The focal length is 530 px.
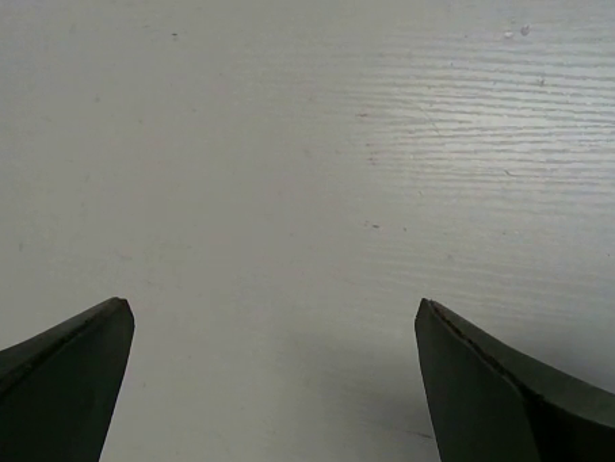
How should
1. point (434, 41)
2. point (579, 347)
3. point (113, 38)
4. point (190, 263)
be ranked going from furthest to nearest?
1. point (113, 38)
2. point (190, 263)
3. point (434, 41)
4. point (579, 347)

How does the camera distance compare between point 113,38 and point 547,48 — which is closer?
point 547,48

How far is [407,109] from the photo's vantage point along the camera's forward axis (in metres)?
0.24

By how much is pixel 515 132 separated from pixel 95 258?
0.26m

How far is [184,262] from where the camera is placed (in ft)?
0.98

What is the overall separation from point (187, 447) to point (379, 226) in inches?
6.73

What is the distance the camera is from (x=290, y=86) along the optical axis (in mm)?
269

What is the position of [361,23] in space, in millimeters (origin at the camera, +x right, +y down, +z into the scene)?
(25, -96, 252)

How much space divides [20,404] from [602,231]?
7.90 inches

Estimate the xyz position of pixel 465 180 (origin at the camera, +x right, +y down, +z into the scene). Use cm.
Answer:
(6.7, -2.1, 22.8)

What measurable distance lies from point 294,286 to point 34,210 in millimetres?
212

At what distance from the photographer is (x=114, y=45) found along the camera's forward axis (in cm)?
32.8

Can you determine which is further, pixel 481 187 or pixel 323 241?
pixel 323 241

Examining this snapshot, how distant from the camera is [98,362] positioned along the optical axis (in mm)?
122

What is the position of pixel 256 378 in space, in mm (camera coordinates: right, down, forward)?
(-27, 78, 276)

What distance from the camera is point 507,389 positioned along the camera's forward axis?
0.289ft

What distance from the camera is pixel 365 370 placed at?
248 millimetres

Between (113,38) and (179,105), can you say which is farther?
(113,38)

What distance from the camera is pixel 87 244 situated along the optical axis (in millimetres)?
339

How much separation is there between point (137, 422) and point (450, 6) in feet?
0.93

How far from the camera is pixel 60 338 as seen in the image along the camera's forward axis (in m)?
0.11

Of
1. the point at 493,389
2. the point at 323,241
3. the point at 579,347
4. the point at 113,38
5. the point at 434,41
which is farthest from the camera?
the point at 113,38

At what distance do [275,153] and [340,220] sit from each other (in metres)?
0.05
